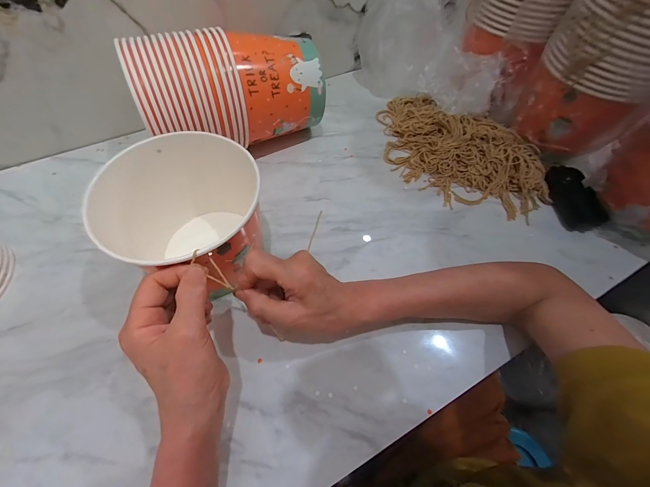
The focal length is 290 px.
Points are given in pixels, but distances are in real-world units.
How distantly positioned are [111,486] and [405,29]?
0.74 m

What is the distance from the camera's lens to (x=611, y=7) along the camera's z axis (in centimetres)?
33.1

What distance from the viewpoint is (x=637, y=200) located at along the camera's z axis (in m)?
0.39

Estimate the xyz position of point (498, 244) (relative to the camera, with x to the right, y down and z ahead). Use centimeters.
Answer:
(25.6, 0.1, 42.0)

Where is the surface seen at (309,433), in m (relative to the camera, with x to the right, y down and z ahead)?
(-0.016, 0.198, 0.297)

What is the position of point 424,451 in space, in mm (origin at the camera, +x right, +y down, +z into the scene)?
(149, 312, 427)

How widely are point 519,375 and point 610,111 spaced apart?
0.61m

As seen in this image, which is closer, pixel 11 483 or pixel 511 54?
pixel 11 483

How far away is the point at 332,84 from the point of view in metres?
0.59

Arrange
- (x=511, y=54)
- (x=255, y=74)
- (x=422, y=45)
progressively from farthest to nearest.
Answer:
(x=422, y=45), (x=511, y=54), (x=255, y=74)

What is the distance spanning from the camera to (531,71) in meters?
0.44

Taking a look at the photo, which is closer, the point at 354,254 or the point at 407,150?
the point at 354,254

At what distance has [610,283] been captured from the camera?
0.39 meters

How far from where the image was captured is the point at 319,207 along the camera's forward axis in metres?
0.44

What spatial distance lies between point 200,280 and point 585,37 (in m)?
0.54

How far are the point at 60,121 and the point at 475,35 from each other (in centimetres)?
68.9

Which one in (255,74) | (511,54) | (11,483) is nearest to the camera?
(11,483)

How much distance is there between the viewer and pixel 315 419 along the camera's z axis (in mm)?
302

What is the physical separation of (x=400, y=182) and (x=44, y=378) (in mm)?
521

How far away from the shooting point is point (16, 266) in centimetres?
37.5

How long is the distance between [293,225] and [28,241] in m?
0.37

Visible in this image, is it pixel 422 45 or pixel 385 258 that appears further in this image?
pixel 422 45

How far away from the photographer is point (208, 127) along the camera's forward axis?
385 mm
